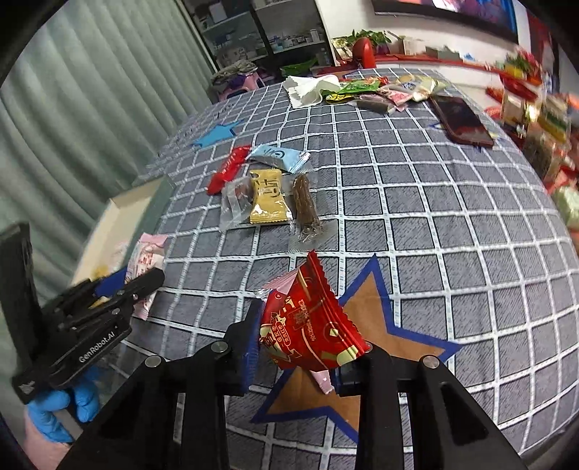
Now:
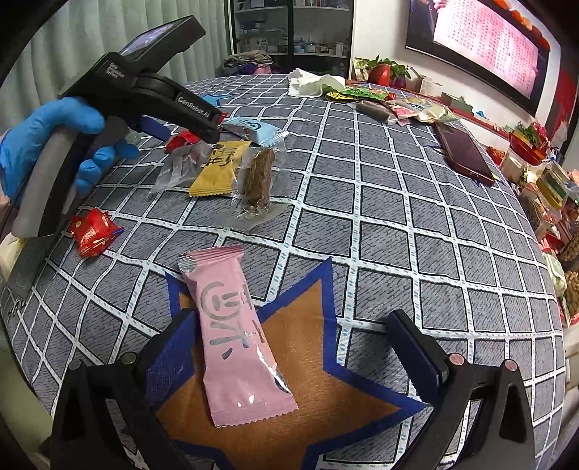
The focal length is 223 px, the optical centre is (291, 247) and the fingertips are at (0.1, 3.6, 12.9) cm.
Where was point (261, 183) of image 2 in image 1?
[309, 209]
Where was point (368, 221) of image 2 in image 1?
[395, 217]
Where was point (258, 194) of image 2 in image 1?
[311, 218]
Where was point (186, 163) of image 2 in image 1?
[242, 200]
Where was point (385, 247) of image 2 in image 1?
[413, 235]
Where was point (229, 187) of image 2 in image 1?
[284, 215]
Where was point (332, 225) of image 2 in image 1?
[370, 228]
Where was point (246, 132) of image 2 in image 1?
[274, 161]
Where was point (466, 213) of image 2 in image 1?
[472, 186]
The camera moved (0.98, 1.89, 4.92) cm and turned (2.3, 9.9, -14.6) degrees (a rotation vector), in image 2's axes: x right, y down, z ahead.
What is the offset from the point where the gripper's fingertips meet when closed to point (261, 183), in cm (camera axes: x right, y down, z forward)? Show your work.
Match in image 1: (309, 209)
Lens distortion: small
Without the rotation = (309, 209) rotated by (-2.3, -9.9, 14.6) degrees = (279, 219)
Disparity in y = 219 - 183 = 36 px
Pixels from centre = 219 - 247 = -28 px
Depth = (focal length * move down - pixels from centre * move ahead) / disparity = (223 * 1.89 - (-28) * 4.92) / 36 = (421.47 - (-137.76)) / 36 = 559.23 / 36 = 15.5 cm
Right of the camera ~ -2.2 cm
Down from the camera ~ -4.6 cm
Offset = (right, down, depth) - fingertips = (-2.2, -4.6, 15.5) - (0.1, 3.6, 12.9) = (-2.3, -8.2, 2.6) cm
If I closed now, would that point be between the fingertips? no
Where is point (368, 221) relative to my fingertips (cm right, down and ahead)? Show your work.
Match in image 1: (395, 217)
Lens distortion: small
Without the rotation = (395, 217) rotated by (-2.3, -9.9, 14.6) degrees = (354, 248)
Disparity in y = 248 - 221 = 27 px
Pixels from centre = 248 - 247 = 1 px
Depth = (focal length * move down - pixels from centre * move ahead) / disparity = (223 * 1.89 - 1 * 4.92) / 27 = (421.47 - 4.92) / 27 = 416.55 / 27 = 15.4 cm
Right of the camera ~ 5.5 cm
Down from the camera ~ -1.8 cm
Offset = (right, down, depth) - fingertips = (5.5, -1.8, 15.4) - (0.1, 3.6, 12.9) = (5.4, -5.4, 2.5) cm
If I closed now, would that point be between the fingertips? no
